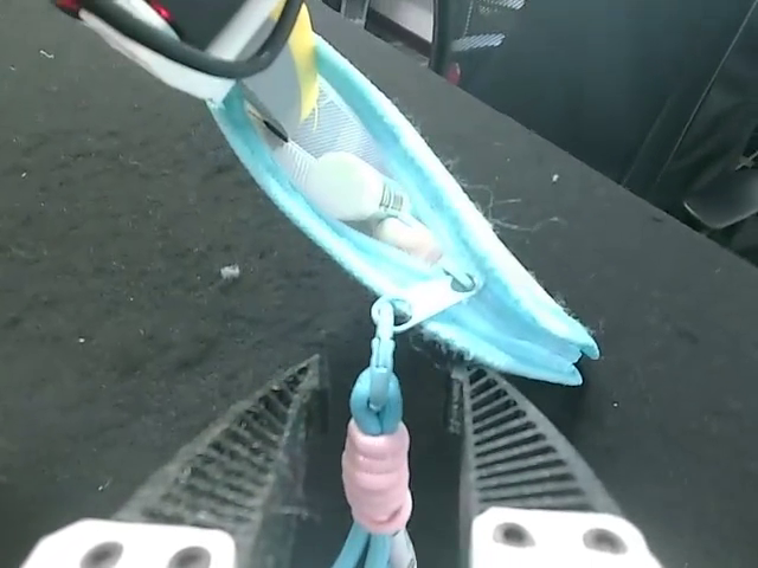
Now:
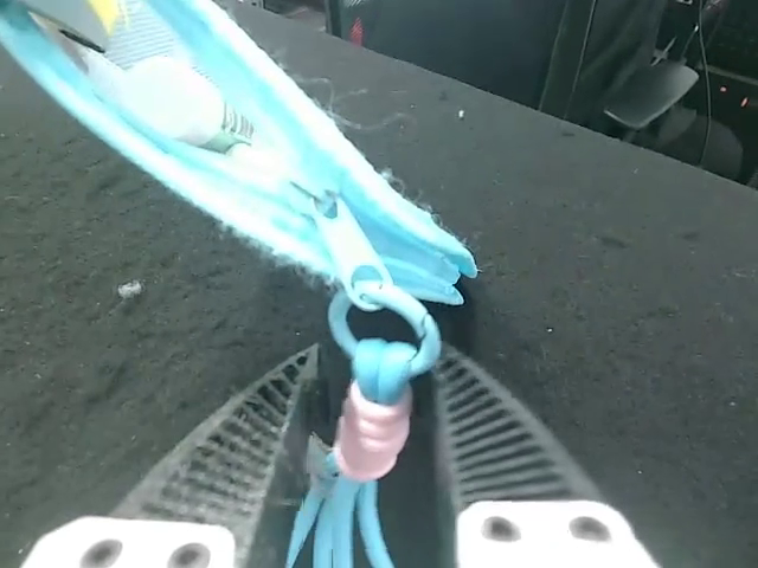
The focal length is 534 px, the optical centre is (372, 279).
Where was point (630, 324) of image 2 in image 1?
[694, 419]
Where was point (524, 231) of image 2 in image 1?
[601, 303]
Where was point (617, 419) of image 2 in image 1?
[669, 508]
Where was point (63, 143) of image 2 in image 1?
[188, 125]
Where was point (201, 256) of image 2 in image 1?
[297, 255]
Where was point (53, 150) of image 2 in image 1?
[179, 129]
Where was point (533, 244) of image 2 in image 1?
[609, 318]
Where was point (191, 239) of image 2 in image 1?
[289, 238]
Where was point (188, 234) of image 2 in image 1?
[288, 233]
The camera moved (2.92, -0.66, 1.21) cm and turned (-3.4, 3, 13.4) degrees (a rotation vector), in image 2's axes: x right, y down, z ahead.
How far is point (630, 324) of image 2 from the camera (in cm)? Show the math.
Match in image 1: (694, 419)
Lens distortion: small
Without the rotation = (694, 419) rotated by (3.4, -3, -13.4) degrees = (673, 310)
Parallax in x = 673 − 630 = 43 px
Pixels from centre = 673 − 372 = 301 px
Depth = (focal length × move right − pixels from centre × move ahead) / parallax = (534 × 2.92 − 301 × 1.21) / 43 = (1559.28 − 364.21) / 43 = 1195.07 / 43 = 27.8 cm
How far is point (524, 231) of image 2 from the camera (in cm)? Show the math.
Match in image 1: (601, 303)
Lens distortion: small
Without the rotation = (601, 303) rotated by (3.4, -3, -13.4) degrees = (565, 222)
Parallax in x = 565 − 524 = 41 px
Pixels from centre = 565 − 372 = 193 px
Depth = (focal length × move right − pixels from centre × move ahead) / parallax = (534 × 2.92 − 193 × 1.21) / 41 = (1559.28 − 233.53) / 41 = 1325.75 / 41 = 32.3 cm
